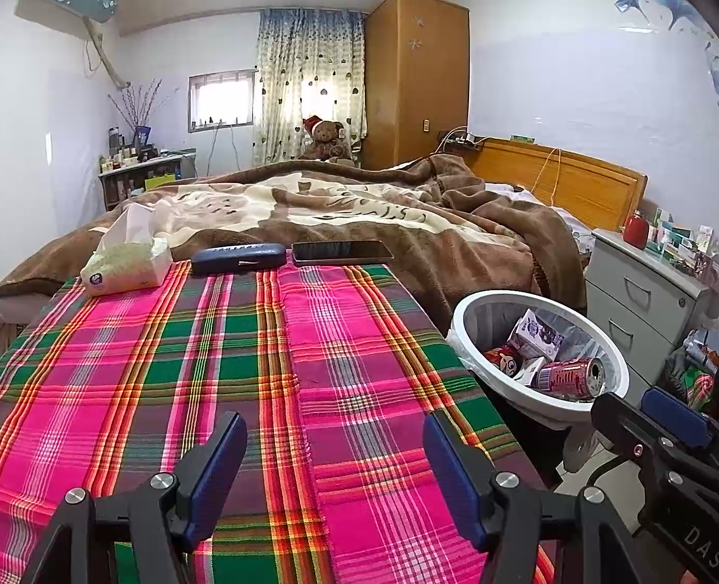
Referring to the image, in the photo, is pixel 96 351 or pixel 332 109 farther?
pixel 332 109

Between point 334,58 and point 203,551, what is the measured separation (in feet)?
9.860

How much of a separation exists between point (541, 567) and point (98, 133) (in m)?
2.907

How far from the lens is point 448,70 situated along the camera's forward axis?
182.3cm

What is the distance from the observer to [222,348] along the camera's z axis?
29.3cm

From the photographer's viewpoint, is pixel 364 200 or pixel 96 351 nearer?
pixel 96 351

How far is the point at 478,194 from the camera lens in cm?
113.9

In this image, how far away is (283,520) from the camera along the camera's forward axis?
0.487 ft

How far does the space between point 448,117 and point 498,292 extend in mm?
2025

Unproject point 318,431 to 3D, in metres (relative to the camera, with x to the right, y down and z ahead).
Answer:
(-0.029, 0.099, 0.214)

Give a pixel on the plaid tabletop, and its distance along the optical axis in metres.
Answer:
[142, 384], 0.237 metres

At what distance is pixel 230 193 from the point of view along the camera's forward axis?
1307 mm

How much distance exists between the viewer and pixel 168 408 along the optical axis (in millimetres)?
216

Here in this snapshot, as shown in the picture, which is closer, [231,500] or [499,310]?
[231,500]

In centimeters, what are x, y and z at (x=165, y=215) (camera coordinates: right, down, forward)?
(-64.5, -28.0, 92.6)

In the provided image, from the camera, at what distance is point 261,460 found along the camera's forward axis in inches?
7.35

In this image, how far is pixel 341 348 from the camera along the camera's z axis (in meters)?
0.307

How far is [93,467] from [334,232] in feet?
2.140
